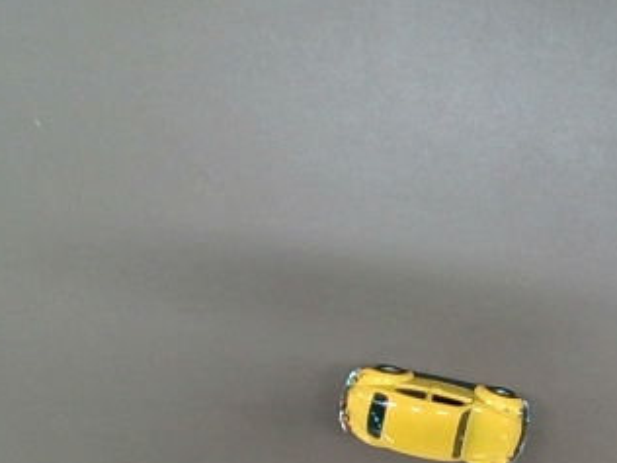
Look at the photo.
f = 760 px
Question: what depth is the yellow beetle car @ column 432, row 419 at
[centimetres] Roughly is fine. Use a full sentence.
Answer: The depth of the yellow beetle car @ column 432, row 419 is 42 centimetres.

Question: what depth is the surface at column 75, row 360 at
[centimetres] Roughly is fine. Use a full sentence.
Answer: The depth of the surface at column 75, row 360 is 49 centimetres.

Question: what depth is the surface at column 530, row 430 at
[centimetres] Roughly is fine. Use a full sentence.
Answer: The depth of the surface at column 530, row 430 is 44 centimetres.

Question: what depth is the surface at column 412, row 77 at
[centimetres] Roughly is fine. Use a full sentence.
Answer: The depth of the surface at column 412, row 77 is 44 centimetres.

